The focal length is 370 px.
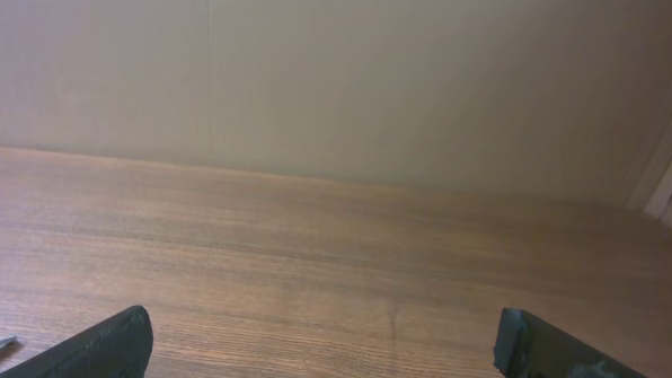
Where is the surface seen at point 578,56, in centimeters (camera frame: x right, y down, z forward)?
(37.1, -20.1, 56.0)

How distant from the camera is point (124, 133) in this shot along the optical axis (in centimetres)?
62.9

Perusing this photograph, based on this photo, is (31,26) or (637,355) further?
(31,26)

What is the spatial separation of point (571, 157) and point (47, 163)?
2.886 ft

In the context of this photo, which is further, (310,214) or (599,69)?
(599,69)

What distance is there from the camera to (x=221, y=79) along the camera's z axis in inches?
23.10

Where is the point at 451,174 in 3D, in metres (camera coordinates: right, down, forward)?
(0.203, -0.026, 0.646)

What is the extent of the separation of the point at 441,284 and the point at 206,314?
249 millimetres

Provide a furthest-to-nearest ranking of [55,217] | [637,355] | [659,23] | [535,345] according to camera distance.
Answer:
[659,23] → [55,217] → [637,355] → [535,345]

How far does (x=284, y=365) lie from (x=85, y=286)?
21.7 cm

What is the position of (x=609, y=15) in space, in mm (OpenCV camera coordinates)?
(398, -252, 535)

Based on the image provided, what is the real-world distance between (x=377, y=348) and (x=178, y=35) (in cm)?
52.7

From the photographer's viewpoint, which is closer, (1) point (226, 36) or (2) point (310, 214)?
(2) point (310, 214)

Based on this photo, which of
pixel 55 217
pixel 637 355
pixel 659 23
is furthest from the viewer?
pixel 659 23

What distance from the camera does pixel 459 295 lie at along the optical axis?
0.397m

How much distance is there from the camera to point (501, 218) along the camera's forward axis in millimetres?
570

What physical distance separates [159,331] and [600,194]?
2.365 feet

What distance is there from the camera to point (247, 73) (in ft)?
1.912

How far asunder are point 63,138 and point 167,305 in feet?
1.574

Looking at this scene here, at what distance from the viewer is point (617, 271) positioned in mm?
468

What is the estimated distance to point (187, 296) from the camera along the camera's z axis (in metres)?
0.354

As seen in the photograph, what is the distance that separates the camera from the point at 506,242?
0.507m

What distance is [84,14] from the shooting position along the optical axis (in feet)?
1.802
